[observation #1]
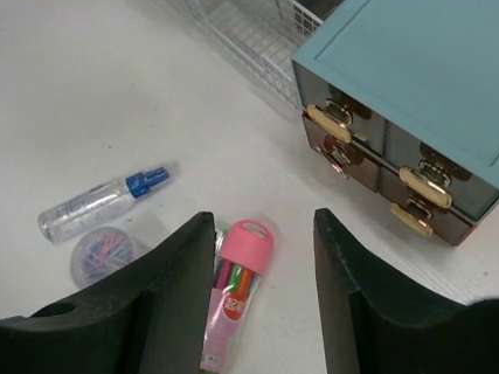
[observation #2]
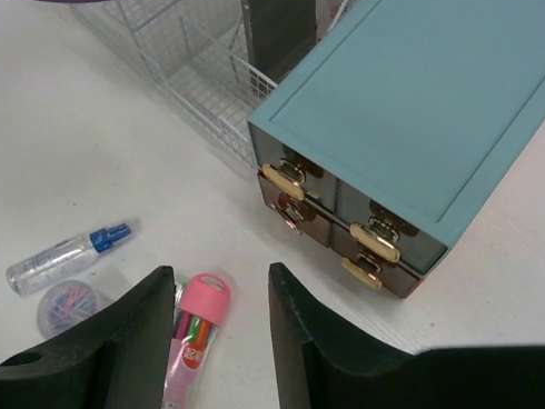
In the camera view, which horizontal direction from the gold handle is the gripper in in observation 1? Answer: left
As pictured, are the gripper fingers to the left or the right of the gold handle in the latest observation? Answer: left
